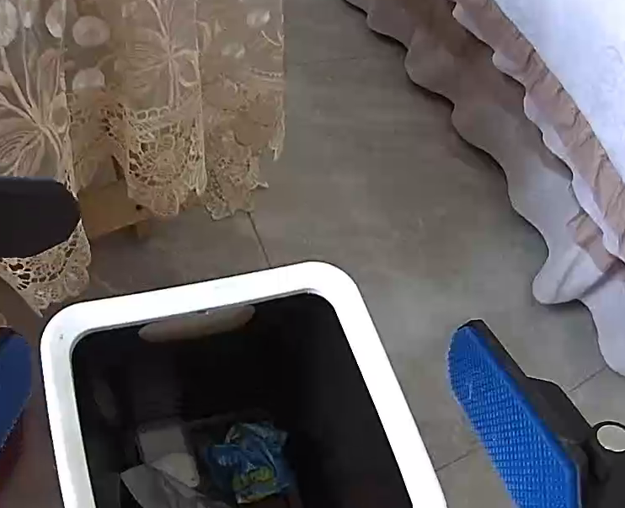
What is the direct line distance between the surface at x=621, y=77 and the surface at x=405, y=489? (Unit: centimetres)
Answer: 52.1 cm
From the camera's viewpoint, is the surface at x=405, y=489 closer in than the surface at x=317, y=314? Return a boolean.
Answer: true
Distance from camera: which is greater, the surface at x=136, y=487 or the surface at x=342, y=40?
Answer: the surface at x=342, y=40
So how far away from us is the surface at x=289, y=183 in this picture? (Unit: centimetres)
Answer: 77.6 cm
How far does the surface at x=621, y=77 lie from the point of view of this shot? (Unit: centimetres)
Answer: 51.9 cm
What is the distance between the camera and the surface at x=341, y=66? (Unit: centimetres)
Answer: 96.6 cm
